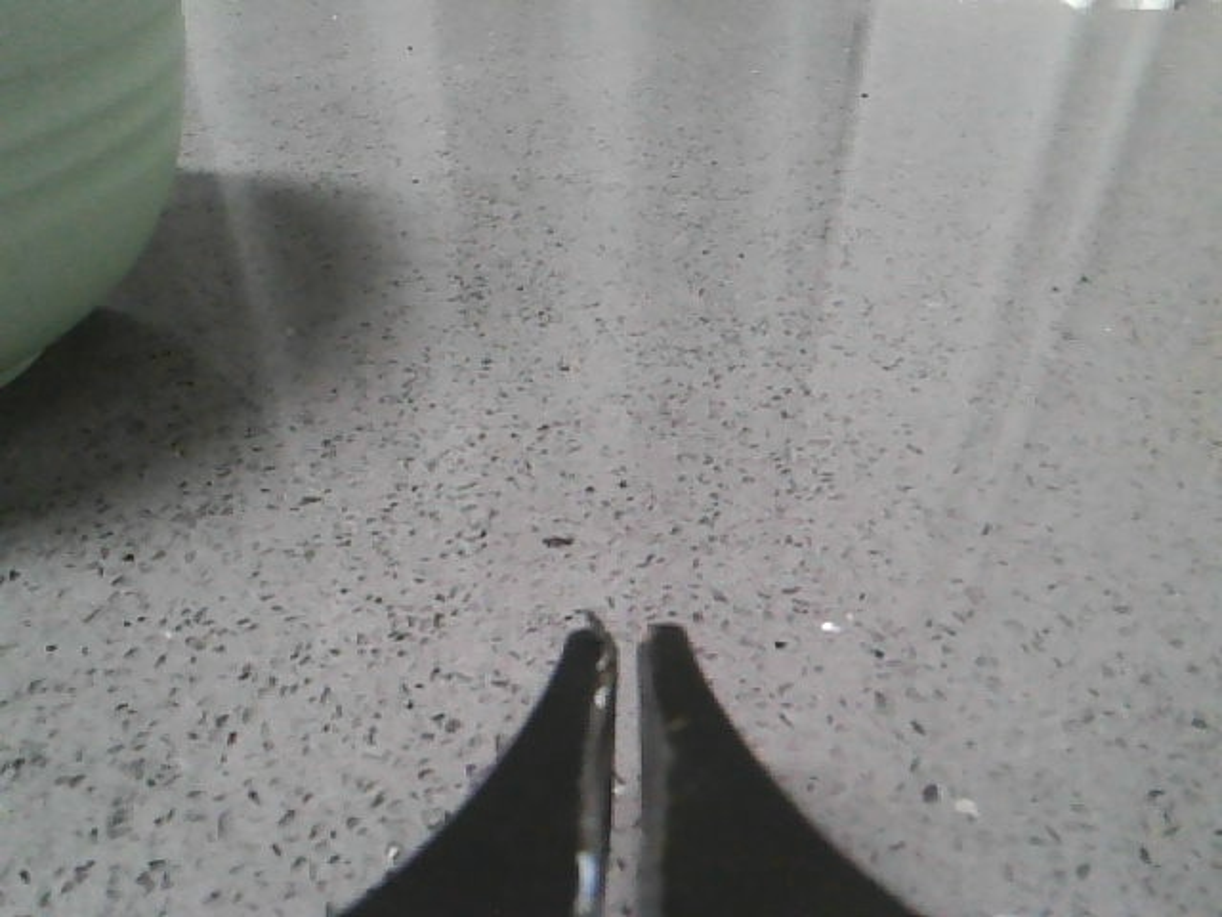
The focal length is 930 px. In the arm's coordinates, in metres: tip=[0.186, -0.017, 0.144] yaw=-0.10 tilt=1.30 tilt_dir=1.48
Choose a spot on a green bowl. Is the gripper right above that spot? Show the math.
Green bowl: at (77, 170)
Spot straight below the gripper: (630, 852)
Error right in the picture ≈ -0.103 m
Error up in the picture ≈ 0.103 m
Picture right, in the arm's axes = (cos(yaw), sin(yaw)) = (cos(-0.10), sin(-0.10)) = (0.995, -0.100)
Picture up, in the arm's axes = (-sin(yaw), cos(yaw)) = (0.100, 0.995)
Move = error right × picture right + error up × picture up = -0.103 × (0.995, -0.100) + 0.103 × (0.100, 0.995) = (-0.092, 0.113) m
Goal = tip + move = (0.186, -0.017) + (-0.092, 0.113) = (0.094, 0.096) m
Length of the move = √((-0.092)² + 0.113²) = 0.146 m
Lined up (within 0.02 m)? 0.146 ≥ 0.02, so no
